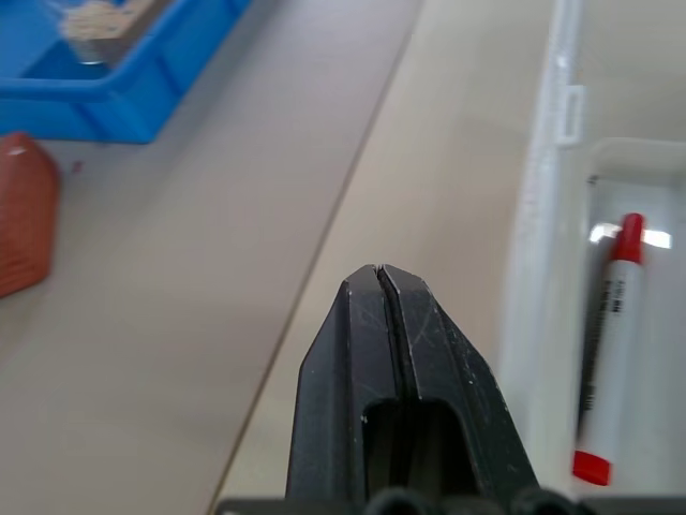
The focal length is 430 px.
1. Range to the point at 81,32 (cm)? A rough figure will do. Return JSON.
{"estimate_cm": 37}
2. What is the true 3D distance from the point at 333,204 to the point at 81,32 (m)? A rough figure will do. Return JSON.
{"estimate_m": 0.30}
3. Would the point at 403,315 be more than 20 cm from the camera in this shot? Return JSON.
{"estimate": false}
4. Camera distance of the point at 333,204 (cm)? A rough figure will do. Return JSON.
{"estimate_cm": 25}
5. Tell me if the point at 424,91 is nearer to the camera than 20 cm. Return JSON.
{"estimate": false}
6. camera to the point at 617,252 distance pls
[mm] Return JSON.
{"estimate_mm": 192}
